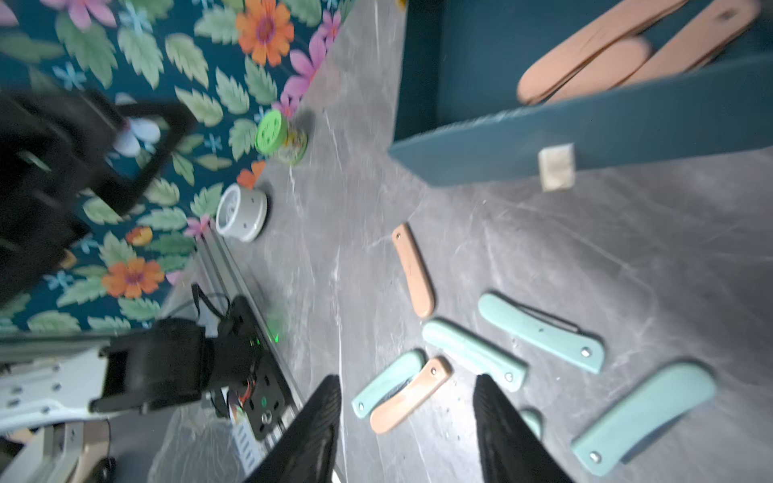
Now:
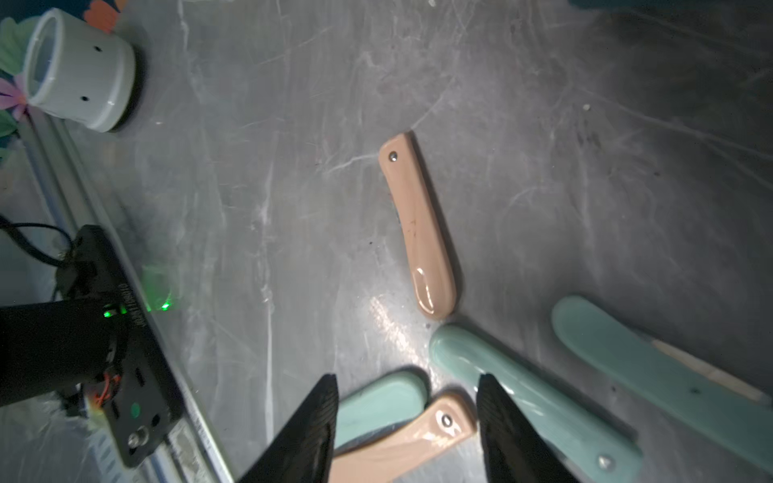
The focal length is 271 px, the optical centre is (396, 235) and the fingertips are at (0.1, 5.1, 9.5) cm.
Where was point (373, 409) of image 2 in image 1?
[396, 373]
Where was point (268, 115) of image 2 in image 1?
[336, 222]
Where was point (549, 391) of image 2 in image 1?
[482, 345]
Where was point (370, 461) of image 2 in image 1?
[395, 403]
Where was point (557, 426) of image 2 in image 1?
[486, 362]
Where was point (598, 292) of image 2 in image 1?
[500, 290]
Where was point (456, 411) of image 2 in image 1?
[438, 365]
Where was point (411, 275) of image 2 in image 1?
[411, 296]
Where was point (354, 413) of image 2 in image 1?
[386, 377]
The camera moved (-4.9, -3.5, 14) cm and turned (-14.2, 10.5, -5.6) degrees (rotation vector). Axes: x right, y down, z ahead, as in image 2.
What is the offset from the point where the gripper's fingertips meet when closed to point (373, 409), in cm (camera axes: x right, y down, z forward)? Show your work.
Same point in image 1: (396, 373)
Lens distortion: small
With the camera's turn undone = (396, 373) rotated by (14.2, -10.5, 5.6) degrees = (338, 295)
Disparity in y = 295 - 409 = -114 px
Pixels from centre = 295 - 235 = 60 px
Depth = (focal length * move down - pixels from centre * move ahead) / disparity = (271 * (-3.5) - 60 * 14) / (-114) = (-948.5 - 840) / (-114) = -1788.5 / (-114) = 15.7 cm
Right of the camera ≈ -1.4 cm
Down from the camera ≈ 9.4 cm
From the fingertips = (right, down, depth) - fingertips = (-1.4, 9.4, 15.7) - (0.1, 5.1, 9.5) = (-1.5, 4.3, 6.2) cm
Would the fingertips close on that exact spot? no
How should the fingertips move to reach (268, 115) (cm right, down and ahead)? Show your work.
Same point in image 1: (336, 222)
Lens distortion: small, but non-square pixels can throw off triangulation
Depth by eye ≈ 20.4 cm
Right of the camera ≈ -9.7 cm
Down from the camera ≈ -8.5 cm
From the fingertips = (right, down, depth) - fingertips = (-9.7, -8.5, 20.4) - (0.1, 5.1, 9.5) = (-9.8, -13.6, 10.9) cm
Would the fingertips close on that exact spot? no
